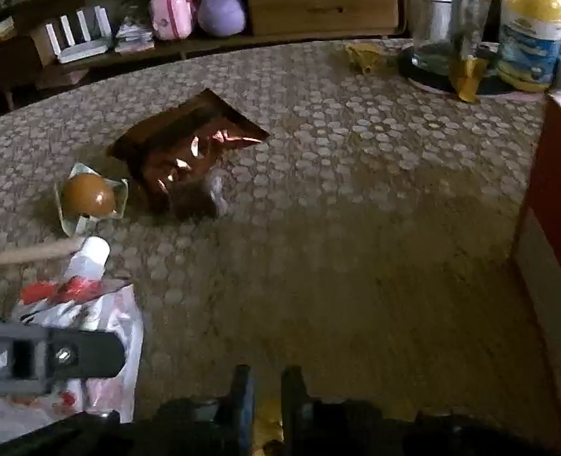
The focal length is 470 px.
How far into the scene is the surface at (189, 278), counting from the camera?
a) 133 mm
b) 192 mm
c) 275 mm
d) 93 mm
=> c)
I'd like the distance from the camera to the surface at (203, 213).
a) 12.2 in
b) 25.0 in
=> a)
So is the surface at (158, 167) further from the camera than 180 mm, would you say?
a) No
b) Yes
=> b)
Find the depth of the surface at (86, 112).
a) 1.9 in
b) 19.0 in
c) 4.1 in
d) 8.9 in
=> b)
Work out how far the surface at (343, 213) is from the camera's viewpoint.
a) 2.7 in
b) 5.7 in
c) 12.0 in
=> c)
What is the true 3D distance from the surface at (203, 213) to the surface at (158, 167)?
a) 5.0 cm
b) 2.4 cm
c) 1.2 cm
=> a)
